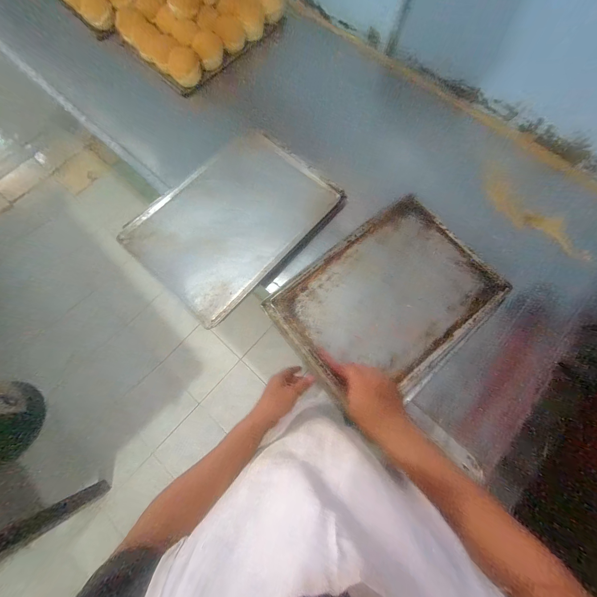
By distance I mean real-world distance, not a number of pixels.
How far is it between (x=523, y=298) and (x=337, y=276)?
460 millimetres

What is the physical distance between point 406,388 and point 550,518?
0.274 meters

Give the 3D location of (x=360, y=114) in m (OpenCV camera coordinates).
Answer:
(0.219, -0.648, 0.889)

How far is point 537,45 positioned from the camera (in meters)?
0.636

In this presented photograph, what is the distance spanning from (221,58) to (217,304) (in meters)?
0.802

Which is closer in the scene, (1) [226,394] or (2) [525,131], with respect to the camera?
(2) [525,131]

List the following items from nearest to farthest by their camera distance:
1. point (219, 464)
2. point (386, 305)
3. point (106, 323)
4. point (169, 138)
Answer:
point (219, 464) < point (386, 305) < point (169, 138) < point (106, 323)

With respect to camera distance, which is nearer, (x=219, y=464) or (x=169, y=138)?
(x=219, y=464)

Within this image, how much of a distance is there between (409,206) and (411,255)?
5.01 inches

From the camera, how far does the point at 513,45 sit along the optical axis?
2.175 feet

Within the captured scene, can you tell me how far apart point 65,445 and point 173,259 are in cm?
138.4

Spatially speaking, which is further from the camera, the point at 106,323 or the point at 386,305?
the point at 106,323

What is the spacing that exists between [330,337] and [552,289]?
545 mm

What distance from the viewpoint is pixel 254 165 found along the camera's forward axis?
66.3 cm

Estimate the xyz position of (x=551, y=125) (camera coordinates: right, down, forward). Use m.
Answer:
(0.688, -0.470, 0.686)

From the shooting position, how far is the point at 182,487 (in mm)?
388

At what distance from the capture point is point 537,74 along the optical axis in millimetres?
662

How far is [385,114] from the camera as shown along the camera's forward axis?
86.2 centimetres

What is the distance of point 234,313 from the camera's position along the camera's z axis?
136.3 cm

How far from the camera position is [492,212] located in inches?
29.25

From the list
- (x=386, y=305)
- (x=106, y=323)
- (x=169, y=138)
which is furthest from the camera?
(x=106, y=323)

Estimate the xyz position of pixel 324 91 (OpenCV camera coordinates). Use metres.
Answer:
(0.091, -0.725, 0.885)

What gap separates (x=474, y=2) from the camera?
2.169ft
